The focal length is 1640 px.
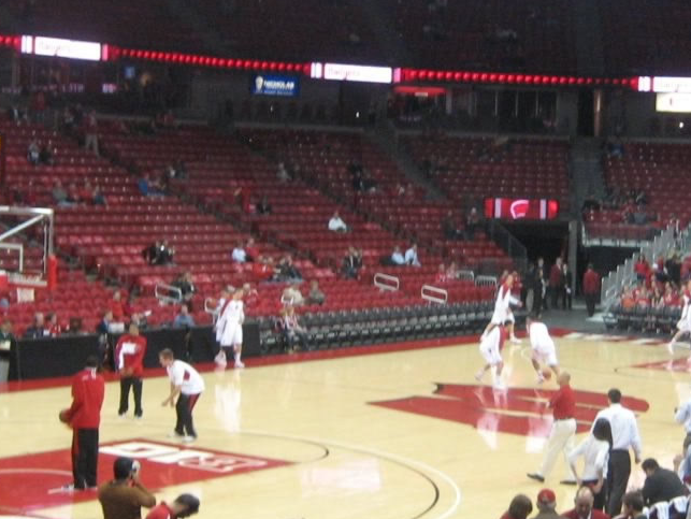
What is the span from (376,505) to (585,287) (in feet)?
81.5

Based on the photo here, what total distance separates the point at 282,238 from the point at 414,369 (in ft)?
29.3

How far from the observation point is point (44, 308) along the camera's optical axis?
30.0 m

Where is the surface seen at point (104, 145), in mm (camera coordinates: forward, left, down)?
(39306, 5722, -2712)

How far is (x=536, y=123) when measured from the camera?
48.6 m

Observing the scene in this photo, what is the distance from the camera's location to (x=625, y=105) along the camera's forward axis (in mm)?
48760

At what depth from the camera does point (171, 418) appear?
23.8 metres

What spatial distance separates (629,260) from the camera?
42.4m

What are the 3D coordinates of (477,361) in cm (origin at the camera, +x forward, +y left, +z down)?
(3199, -260, 200)

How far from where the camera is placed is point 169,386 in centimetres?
2773

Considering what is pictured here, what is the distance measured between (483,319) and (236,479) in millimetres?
19363

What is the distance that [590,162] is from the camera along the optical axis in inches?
1846

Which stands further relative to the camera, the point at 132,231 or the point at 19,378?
the point at 132,231

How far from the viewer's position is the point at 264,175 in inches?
1638

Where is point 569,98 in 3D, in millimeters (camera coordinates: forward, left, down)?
(48998, -6731, -4851)

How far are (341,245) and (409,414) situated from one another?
1506 cm

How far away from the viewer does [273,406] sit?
2500 centimetres

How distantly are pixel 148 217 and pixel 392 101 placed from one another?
1397 cm

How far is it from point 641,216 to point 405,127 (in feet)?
25.8
